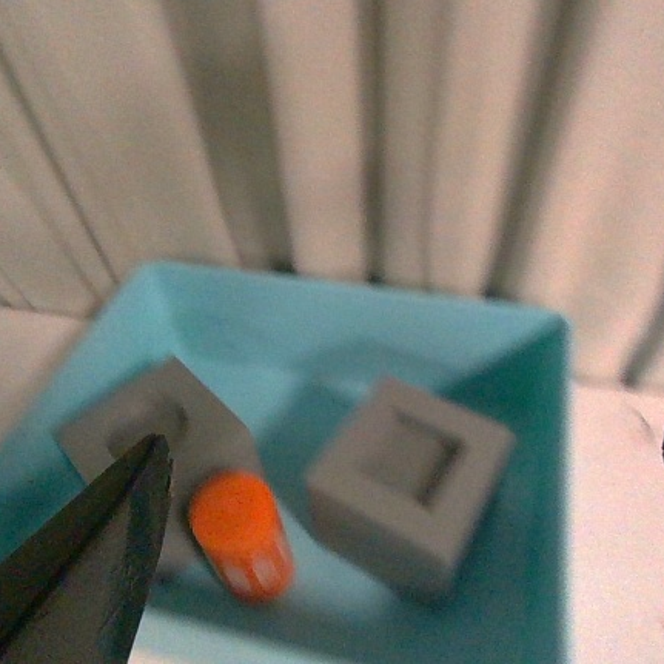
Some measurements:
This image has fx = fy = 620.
Q: Is the orange cylinder seen at (234, 516)'s pixel column index in the image higher than the square-recess cube seen at (401, 486)'s?
A: no
Q: From the camera's view, would pushing the square-recess cube seen at (401, 486) on its right side make it slide toward the orange cylinder seen at (234, 516)?
A: yes
